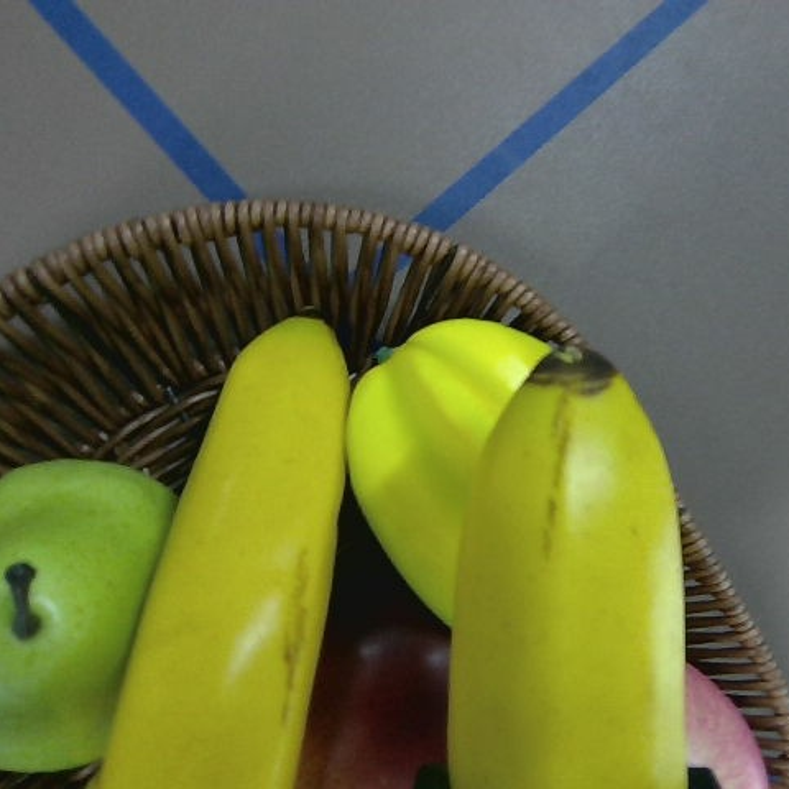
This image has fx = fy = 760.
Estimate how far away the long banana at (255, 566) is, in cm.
16.7
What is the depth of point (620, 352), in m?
0.290
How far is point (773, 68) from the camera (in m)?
0.302
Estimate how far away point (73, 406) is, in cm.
23.3
